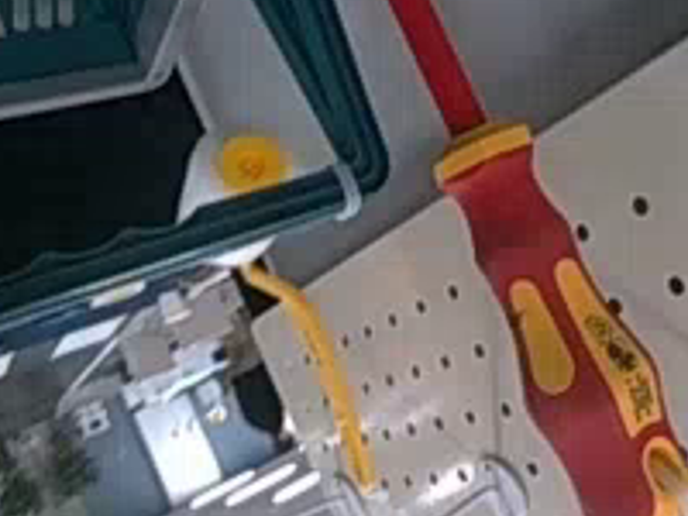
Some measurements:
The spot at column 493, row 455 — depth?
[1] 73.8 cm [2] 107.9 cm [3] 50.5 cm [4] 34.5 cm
4
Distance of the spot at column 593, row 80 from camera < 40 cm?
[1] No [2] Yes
2
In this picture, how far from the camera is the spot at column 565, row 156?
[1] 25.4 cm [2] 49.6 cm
1
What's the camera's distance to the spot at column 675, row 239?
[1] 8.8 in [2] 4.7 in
1
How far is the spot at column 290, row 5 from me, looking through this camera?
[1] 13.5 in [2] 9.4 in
2
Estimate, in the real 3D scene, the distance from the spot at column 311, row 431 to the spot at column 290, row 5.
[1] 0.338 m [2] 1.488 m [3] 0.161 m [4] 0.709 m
1
